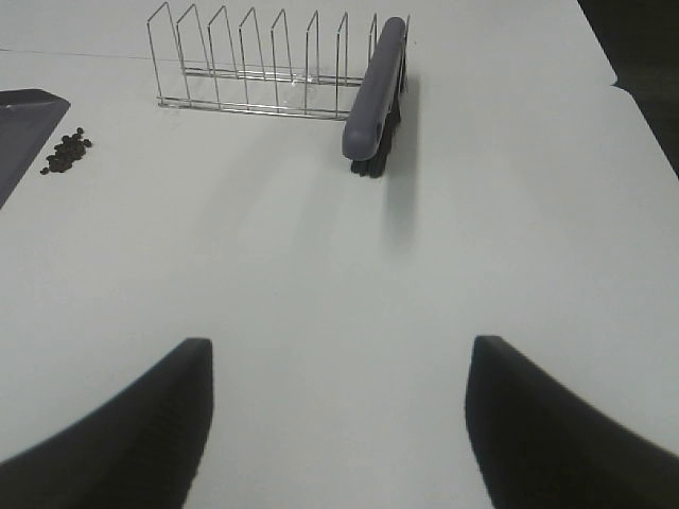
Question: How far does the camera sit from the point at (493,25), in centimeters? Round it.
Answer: 83 cm

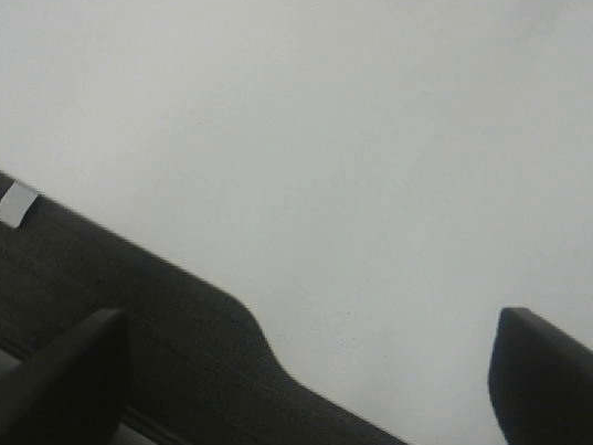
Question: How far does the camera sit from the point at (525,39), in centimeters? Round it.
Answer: 38 cm

